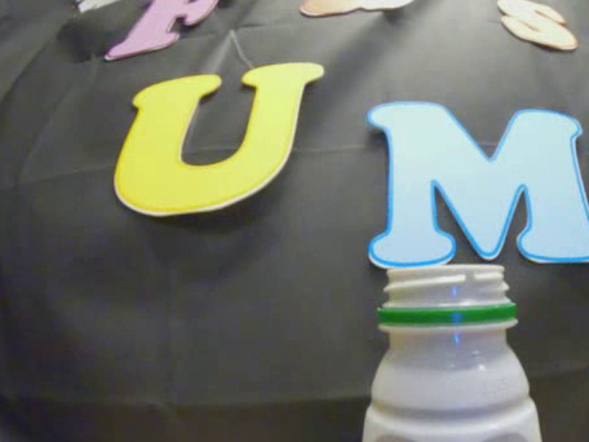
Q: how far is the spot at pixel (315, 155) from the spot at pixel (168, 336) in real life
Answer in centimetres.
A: About 37.8 cm.
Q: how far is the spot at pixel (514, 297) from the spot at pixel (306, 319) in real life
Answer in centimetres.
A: About 30.3 cm.
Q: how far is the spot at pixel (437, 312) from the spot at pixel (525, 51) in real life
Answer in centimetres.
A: About 90.0 cm.
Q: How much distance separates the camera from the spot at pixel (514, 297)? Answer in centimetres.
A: About 52.1 cm.
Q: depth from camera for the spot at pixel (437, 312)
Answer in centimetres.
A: About 10.0 cm.
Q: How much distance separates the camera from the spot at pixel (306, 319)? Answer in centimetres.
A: About 55.4 cm.
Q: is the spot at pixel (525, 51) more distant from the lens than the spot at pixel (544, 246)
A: Yes.
